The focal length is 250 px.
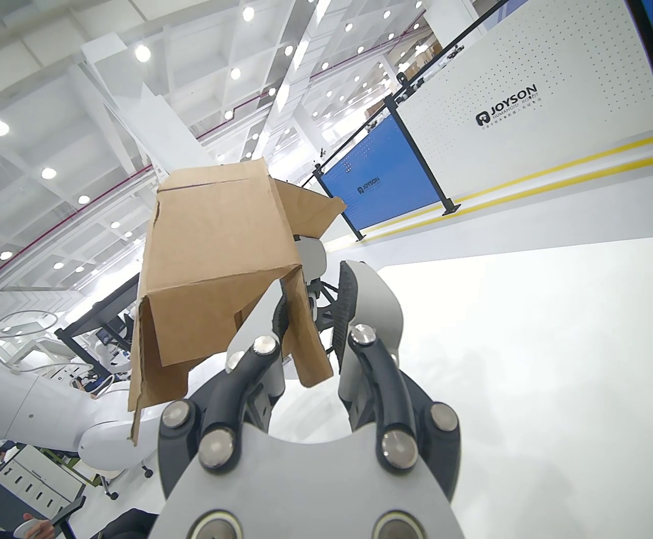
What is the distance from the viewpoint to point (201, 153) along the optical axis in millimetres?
3454

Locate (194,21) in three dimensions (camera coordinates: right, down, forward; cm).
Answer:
(-181.5, -358.4, 329.6)

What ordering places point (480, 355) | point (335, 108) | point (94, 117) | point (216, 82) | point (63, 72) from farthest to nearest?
point (335, 108), point (216, 82), point (94, 117), point (63, 72), point (480, 355)

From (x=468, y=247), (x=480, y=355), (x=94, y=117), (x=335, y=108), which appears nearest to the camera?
(x=480, y=355)

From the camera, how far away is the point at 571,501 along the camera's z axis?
181mm

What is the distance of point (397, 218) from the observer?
93.82 inches

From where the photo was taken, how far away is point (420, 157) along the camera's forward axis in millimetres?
1814

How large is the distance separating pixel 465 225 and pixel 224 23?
188.66 inches

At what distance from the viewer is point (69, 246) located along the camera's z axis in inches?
168.89

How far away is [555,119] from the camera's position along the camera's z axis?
120.9cm

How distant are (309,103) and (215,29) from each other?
2.689m

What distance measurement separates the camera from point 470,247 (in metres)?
1.415

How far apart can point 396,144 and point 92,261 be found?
573.4 centimetres

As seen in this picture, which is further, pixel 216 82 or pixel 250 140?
pixel 250 140

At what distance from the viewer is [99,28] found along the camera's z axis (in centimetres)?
247.6

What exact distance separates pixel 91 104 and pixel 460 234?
4546 mm

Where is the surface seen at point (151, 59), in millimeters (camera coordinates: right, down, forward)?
(-2429, -3022, 3327)

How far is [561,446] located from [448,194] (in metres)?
1.919

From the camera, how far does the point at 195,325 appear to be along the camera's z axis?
134mm

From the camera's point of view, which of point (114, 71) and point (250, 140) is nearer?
point (114, 71)

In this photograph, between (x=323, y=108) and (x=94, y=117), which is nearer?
(x=94, y=117)

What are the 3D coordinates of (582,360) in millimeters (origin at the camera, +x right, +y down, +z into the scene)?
(297, 102, 260)

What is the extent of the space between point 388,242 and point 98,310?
78.64 inches
